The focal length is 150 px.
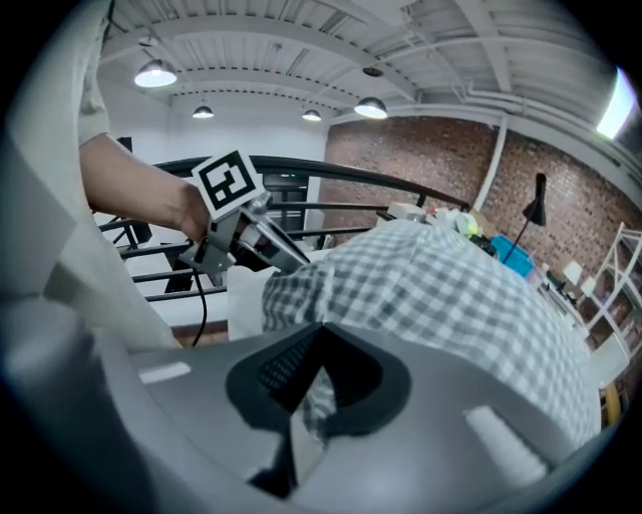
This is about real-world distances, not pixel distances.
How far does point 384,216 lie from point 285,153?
5640 millimetres

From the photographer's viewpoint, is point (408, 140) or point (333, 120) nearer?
point (408, 140)

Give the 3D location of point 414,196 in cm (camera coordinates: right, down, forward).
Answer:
(193.8, -113.4, 281.2)

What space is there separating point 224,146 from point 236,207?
6.021 m

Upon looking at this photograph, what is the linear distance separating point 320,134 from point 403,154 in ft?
12.621

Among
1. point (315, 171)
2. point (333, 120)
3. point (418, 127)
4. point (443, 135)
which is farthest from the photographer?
point (333, 120)

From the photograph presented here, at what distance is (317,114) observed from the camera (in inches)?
139.35

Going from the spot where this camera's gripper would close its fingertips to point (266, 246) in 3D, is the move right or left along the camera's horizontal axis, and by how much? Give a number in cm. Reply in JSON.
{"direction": "left", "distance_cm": 6.4}

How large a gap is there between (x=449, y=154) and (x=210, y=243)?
3.443 meters

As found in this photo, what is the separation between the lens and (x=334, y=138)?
5057mm

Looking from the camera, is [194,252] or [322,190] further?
[322,190]

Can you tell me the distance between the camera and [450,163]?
1984 mm

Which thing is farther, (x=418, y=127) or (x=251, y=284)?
(x=418, y=127)

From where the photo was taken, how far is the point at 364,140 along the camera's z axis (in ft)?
12.362

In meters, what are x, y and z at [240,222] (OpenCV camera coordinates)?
(-0.099, -0.033, 0.168)

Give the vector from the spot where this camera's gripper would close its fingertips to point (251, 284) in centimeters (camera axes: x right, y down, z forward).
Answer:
(-14.3, 1.9, 19.0)

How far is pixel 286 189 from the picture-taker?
18.879 ft

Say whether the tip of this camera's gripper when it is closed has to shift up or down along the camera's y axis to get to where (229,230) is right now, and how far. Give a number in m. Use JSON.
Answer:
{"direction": "up", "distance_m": 0.075}

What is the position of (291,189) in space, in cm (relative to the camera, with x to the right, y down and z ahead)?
(-127.0, -246.7, 583.1)

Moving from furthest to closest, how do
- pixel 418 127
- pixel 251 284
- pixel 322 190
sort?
pixel 322 190, pixel 418 127, pixel 251 284

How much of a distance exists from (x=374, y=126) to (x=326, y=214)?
3.696 metres

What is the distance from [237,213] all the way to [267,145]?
6063mm

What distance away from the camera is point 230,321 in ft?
0.734

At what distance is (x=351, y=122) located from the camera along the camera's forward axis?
4.103 m

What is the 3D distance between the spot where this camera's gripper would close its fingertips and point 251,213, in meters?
0.140

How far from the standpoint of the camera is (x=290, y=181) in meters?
5.631

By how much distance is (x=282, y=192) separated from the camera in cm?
573.0
